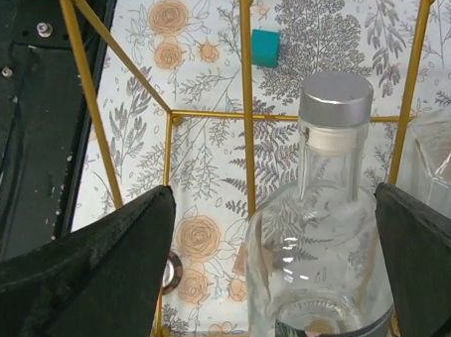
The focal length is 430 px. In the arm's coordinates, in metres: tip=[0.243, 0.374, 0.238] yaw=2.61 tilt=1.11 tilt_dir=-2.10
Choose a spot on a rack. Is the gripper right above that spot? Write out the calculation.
Rack: at (246, 97)
Where the gripper would land: (276, 211)
Gap right in the picture: about -0.016 m
Gap up in the picture: about 0.058 m
Picture right, in the arm's axes = (cos(yaw), sin(yaw)) = (cos(2.61), sin(2.61)) = (-0.862, 0.507)
Picture up, in the arm's axes = (-sin(yaw), cos(yaw)) = (-0.507, -0.862)
Move = gap right * picture right + gap up * picture up = -0.016 * (-0.862, 0.507) + 0.058 * (-0.507, -0.862) = (-0.016, -0.058) m
Target = tip + move = (0.243, 0.374) + (-0.016, -0.058) = (0.227, 0.316) m
Length of the move = sqrt((-0.016)^2 + (-0.058)^2) = 0.060 m
Lined up (within 0.02 m)? 0.060 >= 0.02, so no
